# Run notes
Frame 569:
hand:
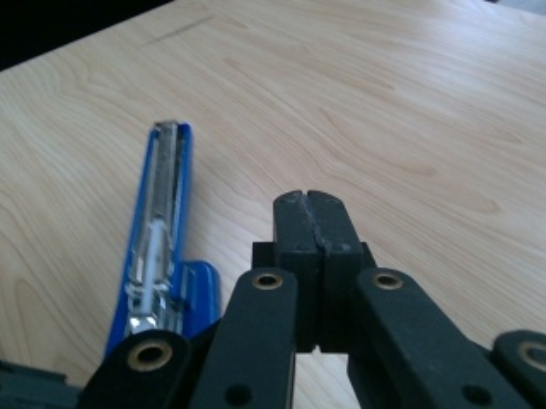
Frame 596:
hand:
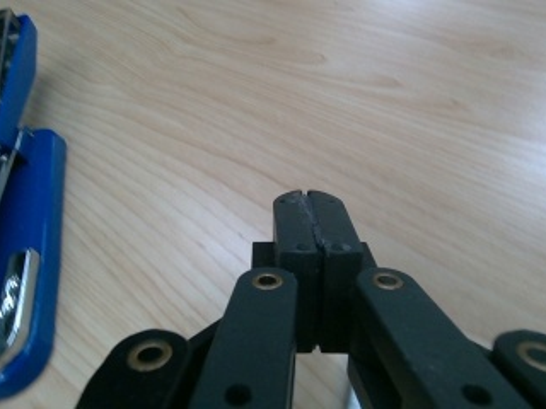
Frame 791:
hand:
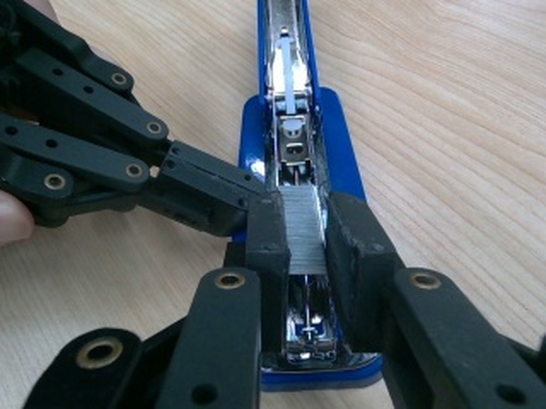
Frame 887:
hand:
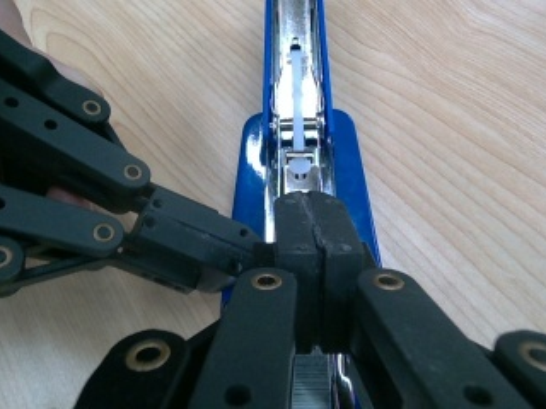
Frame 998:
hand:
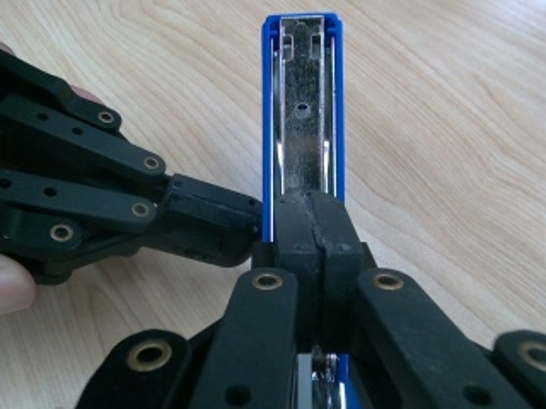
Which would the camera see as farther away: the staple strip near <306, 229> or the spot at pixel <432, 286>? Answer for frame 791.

The more distant is the staple strip near <306, 229>.

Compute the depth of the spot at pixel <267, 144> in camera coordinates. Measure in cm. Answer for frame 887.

Around 13 cm.

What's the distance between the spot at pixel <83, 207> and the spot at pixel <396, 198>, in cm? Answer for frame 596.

Approximately 15 cm.

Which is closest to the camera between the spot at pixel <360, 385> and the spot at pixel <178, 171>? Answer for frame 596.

I'd say the spot at pixel <360, 385>.

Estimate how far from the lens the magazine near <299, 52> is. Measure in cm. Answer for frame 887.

It's 15 cm away.

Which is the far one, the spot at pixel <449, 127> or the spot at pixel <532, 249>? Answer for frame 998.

Farther: the spot at pixel <449, 127>

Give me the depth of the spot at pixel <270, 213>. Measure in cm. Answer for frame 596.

I'd say 17 cm.

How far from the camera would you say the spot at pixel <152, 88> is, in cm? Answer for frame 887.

The spot at pixel <152, 88> sits about 19 cm away.

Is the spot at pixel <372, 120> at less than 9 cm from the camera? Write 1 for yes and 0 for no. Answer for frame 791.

0

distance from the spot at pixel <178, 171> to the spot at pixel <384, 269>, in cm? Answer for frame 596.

That's roughly 14 cm.

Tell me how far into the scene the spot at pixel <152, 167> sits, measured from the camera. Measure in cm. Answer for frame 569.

Roughly 20 cm from the viewpoint.

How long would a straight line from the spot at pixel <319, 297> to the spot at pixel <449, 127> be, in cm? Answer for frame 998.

Just about 15 cm.

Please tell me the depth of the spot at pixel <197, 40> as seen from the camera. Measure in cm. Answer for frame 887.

The camera is 21 cm from the spot at pixel <197, 40>.

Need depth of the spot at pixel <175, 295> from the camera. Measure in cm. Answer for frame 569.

Its depth is about 16 cm.

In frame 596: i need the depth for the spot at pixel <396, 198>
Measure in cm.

16 cm from the camera.

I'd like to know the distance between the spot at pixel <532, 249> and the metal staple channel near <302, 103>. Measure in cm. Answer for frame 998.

About 13 cm, straight-line.

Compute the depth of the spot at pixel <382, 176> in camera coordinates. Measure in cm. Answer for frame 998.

Looks like 18 cm.

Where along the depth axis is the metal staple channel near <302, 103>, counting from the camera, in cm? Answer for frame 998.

Looks like 10 cm.

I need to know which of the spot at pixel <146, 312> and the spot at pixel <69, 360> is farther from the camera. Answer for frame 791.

The spot at pixel <146, 312> is deeper.

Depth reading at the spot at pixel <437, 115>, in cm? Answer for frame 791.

Its depth is about 18 cm.

